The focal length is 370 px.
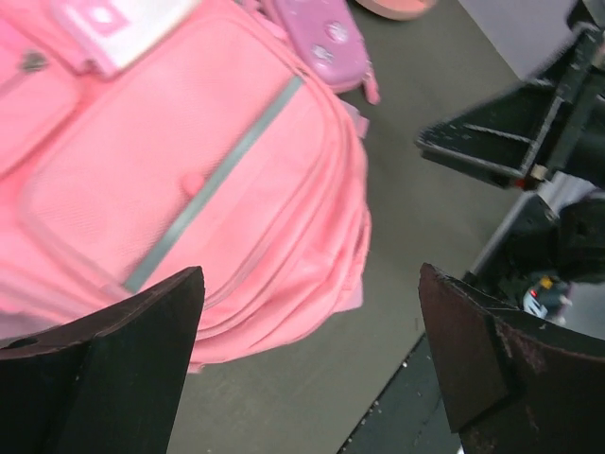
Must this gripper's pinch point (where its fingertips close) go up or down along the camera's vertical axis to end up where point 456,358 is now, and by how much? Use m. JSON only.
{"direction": "down", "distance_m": 0.020}

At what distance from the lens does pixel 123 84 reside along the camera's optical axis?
26.8 centimetres

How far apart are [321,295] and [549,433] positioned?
239 mm

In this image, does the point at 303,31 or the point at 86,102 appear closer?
the point at 86,102

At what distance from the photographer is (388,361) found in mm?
412

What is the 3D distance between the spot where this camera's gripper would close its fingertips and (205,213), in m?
0.15

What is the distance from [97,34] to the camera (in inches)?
10.29

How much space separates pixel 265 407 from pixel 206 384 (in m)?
0.06

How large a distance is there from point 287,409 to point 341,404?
0.194ft

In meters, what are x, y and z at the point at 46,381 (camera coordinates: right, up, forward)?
(-0.044, -0.026, 0.062)

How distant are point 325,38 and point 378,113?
0.371ft

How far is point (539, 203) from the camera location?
535 mm

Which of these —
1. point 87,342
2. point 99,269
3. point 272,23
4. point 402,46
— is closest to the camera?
point 87,342

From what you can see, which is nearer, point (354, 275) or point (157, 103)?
point (157, 103)

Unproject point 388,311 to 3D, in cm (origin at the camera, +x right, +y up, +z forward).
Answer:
(9.3, -9.6, 42.3)

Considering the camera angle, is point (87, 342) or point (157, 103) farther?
point (157, 103)

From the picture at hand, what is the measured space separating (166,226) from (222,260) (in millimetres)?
49

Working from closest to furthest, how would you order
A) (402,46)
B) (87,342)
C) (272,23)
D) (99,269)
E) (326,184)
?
1. (87,342)
2. (99,269)
3. (326,184)
4. (272,23)
5. (402,46)

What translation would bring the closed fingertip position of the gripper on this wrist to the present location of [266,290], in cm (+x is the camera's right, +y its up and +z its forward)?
(-3.4, -3.1, 14.3)

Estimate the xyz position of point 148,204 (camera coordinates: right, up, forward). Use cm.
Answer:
(-11.6, 1.7, 26.8)

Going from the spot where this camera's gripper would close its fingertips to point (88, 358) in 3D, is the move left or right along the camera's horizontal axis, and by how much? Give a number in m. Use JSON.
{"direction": "left", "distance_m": 0.045}

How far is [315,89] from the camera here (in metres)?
0.32

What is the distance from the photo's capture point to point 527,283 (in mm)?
493

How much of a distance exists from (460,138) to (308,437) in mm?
311

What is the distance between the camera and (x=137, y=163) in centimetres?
27.1

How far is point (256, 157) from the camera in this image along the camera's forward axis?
0.30 metres

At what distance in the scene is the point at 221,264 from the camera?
0.29 meters
